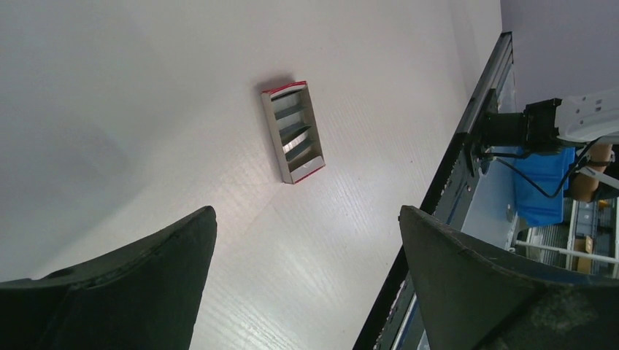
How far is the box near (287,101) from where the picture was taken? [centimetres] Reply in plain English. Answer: The box near (287,101) is at a depth of 22.6 cm.
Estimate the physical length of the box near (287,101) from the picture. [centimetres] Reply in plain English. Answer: Tip to tip, the box near (287,101) measures about 6.8 cm.
